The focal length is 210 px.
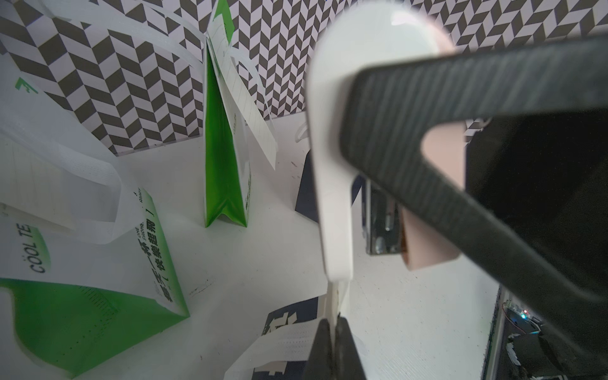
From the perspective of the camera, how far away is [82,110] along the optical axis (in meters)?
0.33

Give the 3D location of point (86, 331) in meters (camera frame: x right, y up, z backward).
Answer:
(-0.213, -0.107, -0.191)

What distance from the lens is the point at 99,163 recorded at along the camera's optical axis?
227 mm

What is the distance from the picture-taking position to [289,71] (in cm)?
55.1

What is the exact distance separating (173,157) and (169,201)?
0.329 feet

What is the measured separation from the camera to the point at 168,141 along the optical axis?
45.0cm

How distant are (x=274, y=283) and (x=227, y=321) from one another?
0.260ft

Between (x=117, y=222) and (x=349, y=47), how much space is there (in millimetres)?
249

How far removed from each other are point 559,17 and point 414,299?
0.56 meters

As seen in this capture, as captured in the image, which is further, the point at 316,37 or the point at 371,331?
the point at 316,37

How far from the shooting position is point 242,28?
1.343 ft

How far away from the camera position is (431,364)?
0.35 m

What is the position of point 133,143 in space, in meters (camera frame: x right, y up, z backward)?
(-0.364, 0.108, -0.409)

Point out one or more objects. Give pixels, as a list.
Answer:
- pink-and-white stapler (332, 164)

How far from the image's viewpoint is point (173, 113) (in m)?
0.42

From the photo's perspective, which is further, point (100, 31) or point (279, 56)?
point (279, 56)

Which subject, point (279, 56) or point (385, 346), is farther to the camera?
point (279, 56)

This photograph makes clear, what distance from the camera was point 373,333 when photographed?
0.35 m
